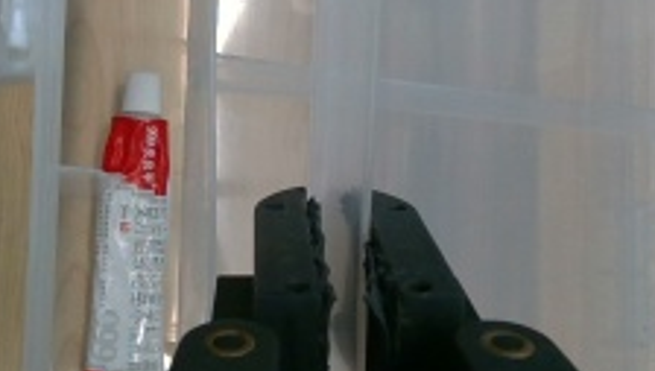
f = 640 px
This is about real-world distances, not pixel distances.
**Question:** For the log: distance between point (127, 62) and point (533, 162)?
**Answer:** ~158 millimetres

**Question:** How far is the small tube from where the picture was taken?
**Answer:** ~226 millimetres

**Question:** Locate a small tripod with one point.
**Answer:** no small tripod in view

